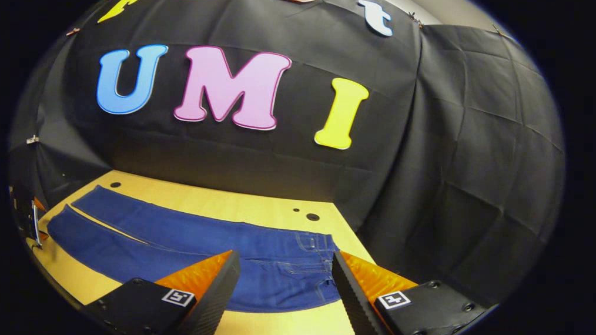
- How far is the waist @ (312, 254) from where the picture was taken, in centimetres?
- Estimated at 47.5 centimetres.
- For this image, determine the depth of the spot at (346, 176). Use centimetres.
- The depth is 85.9 centimetres.
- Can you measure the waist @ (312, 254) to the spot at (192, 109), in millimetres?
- ~668 millimetres
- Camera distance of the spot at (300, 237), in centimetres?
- It's about 55.0 centimetres away.
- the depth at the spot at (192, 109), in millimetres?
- 568 millimetres or so.
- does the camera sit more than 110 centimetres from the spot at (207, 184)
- no
